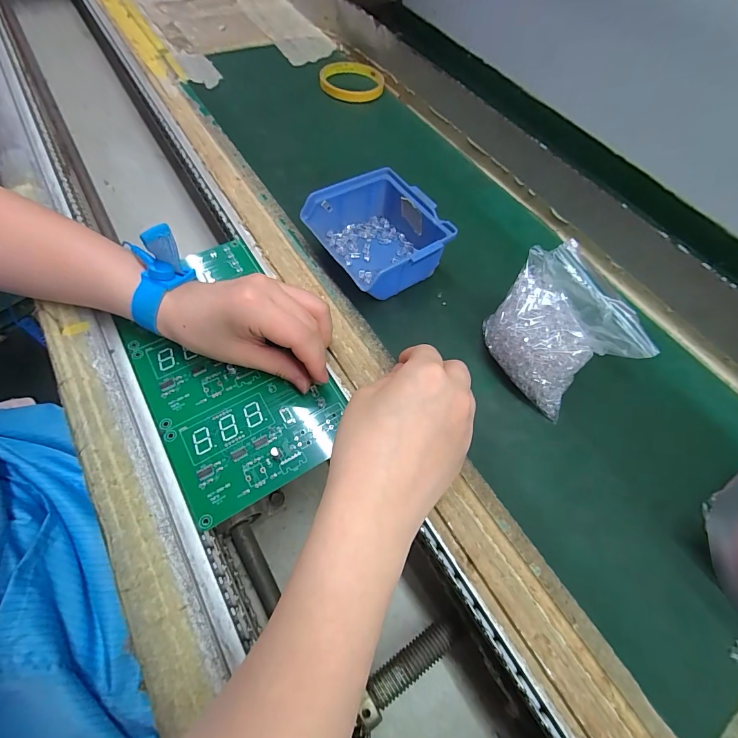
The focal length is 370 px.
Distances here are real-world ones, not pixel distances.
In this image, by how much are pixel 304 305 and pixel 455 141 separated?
0.321 meters

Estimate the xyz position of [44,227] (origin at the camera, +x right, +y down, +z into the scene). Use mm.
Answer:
(-238, -104, 273)

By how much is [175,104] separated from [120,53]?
177 mm

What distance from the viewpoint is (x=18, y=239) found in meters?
0.266

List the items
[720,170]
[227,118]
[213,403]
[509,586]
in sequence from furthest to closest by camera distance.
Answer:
[720,170]
[227,118]
[213,403]
[509,586]

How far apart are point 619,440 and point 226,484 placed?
0.924 feet

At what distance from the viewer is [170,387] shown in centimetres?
28.1

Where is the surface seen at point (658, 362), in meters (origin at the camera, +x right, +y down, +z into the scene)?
(0.236, -0.005, 0.304)

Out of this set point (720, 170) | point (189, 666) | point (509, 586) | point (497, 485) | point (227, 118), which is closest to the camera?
point (189, 666)

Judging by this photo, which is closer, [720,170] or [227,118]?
[227,118]

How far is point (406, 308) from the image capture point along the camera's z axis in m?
0.324

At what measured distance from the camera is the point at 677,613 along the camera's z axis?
0.224 m

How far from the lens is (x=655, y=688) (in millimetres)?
203

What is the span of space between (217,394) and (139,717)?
0.983 ft

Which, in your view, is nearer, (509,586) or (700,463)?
(509,586)

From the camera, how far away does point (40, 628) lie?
0.281 meters

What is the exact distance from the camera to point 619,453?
0.271 m

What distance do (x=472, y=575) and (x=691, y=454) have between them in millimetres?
185

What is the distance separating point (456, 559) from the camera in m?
0.235

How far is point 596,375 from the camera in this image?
11.47 inches

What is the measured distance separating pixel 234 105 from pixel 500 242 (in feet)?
1.184

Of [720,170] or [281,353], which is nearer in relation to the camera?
[281,353]

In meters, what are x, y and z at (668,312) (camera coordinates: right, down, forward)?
(0.262, -0.050, 0.326)
